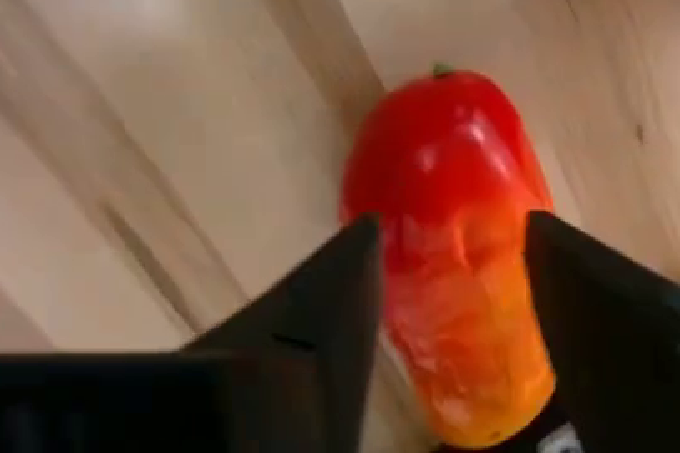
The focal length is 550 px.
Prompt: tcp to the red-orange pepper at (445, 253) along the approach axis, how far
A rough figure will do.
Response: 2 cm

